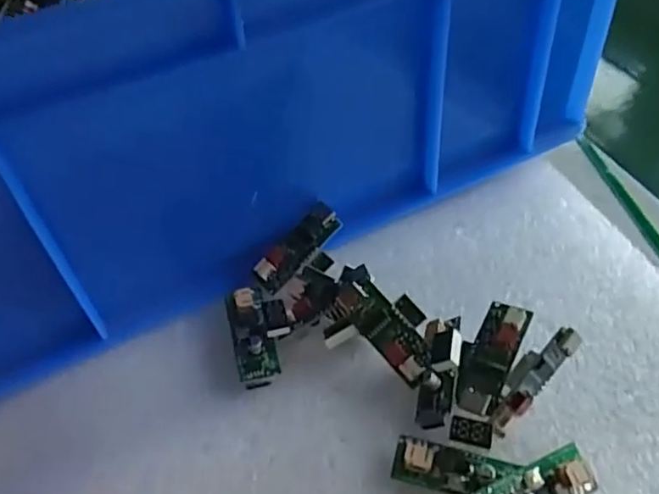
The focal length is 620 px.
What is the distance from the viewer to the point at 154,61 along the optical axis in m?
0.17

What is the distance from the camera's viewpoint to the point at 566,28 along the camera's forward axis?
0.25 m

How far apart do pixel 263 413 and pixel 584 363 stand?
0.11m

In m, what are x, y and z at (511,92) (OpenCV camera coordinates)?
(0.075, -0.064, 0.259)

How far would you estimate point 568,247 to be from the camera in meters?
0.25

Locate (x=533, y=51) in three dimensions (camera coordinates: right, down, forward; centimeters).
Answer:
(8.1, -7.7, 24.7)

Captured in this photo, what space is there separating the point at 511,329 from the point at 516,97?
11.0 cm

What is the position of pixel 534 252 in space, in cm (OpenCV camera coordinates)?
(8.1, 0.2, 24.6)

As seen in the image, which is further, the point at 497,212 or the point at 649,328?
the point at 497,212

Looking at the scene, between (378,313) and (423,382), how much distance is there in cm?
2.7

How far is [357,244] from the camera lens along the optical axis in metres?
0.25

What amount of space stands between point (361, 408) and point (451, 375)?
0.103 ft

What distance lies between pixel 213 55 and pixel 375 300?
0.09 meters

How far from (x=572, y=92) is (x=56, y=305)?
23.0 centimetres

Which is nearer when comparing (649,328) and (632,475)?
(632,475)

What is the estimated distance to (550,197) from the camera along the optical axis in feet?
0.88

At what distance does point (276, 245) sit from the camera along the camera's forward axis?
0.24 metres

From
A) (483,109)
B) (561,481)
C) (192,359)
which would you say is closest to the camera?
(561,481)

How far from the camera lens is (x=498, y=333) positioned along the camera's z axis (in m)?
0.20

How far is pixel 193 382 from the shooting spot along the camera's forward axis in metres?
0.22

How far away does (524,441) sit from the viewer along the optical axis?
7.72 inches

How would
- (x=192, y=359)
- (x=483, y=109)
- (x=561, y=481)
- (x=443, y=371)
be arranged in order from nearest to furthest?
(x=561, y=481) < (x=443, y=371) < (x=192, y=359) < (x=483, y=109)
